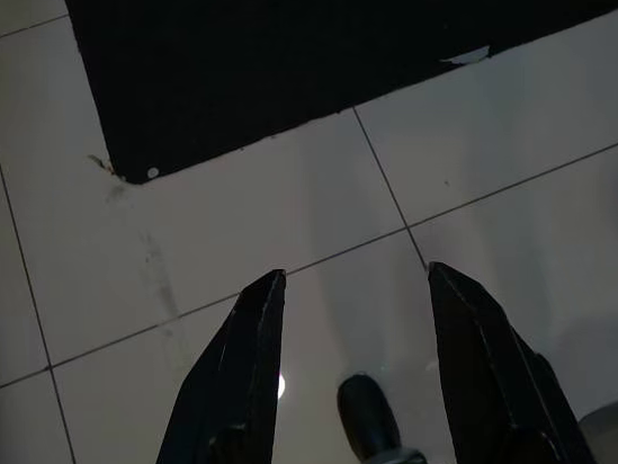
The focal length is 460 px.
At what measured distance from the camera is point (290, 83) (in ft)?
2.481

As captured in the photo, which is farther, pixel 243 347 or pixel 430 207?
pixel 430 207

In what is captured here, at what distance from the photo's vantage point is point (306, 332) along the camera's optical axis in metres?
0.671

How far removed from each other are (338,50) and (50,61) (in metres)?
0.505

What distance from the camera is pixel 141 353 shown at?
681 millimetres

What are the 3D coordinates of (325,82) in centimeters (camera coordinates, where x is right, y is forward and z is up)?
(2.9, 75.4, 24.8)

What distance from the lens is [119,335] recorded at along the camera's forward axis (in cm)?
68.8

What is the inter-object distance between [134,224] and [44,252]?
0.149m

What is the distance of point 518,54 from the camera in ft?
2.536

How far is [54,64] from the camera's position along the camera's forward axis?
2.626 ft

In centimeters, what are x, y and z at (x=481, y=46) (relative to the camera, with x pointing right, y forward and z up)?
(29.7, 76.9, 32.0)

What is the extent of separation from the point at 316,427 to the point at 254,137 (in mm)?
449

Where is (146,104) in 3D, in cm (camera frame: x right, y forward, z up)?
(-27.1, 76.5, 21.4)

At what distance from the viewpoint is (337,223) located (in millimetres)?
705

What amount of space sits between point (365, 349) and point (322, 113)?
0.379 meters

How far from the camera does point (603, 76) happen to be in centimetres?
77.7

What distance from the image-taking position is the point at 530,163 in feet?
2.367

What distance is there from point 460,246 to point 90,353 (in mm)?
580

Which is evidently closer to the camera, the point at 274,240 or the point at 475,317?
the point at 475,317

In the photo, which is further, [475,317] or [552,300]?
[552,300]

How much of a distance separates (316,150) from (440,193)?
8.17 inches
